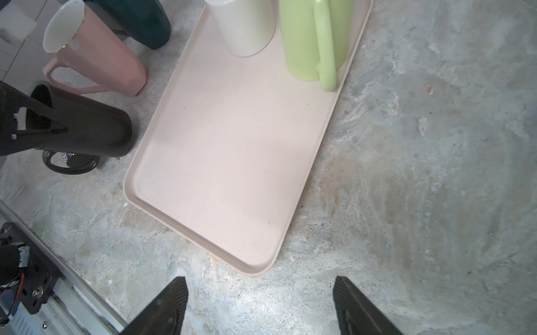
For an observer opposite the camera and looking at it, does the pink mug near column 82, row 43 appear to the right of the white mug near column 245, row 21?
yes
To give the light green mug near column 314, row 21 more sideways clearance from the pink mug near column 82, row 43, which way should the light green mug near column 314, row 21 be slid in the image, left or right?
right
